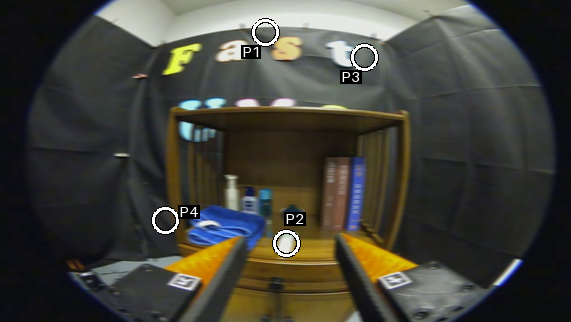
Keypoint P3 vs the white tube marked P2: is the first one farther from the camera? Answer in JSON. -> {"answer": true}
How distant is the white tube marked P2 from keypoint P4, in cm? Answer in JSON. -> {"answer_cm": 116.2}
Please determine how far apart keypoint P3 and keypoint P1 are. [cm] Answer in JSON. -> {"answer_cm": 75.0}
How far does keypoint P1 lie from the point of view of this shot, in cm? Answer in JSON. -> {"answer_cm": 102.8}
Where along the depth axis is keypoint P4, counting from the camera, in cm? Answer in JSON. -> {"answer_cm": 108.4}
